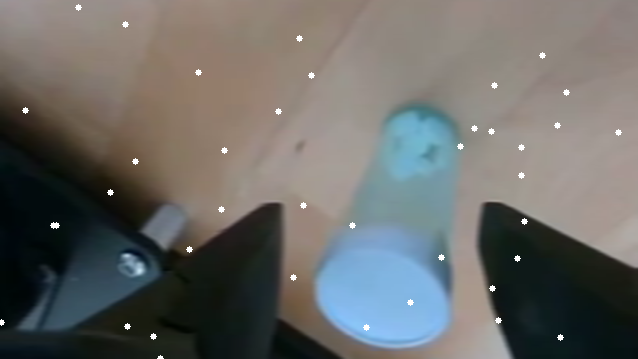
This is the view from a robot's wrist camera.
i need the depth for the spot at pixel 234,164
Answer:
Roughly 17 cm.
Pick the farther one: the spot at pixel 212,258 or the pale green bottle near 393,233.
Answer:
The pale green bottle near 393,233 is the farther one.
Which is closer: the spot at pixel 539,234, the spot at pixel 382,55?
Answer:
That would be the spot at pixel 539,234.
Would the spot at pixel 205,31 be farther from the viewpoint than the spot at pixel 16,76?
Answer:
No
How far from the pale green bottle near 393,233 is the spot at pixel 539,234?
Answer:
They're about 3 cm apart.
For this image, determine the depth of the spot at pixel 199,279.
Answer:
Looks like 7 cm.
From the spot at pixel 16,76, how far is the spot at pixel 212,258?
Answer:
14 cm or so.
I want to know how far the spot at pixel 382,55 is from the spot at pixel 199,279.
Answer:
I get 9 cm.
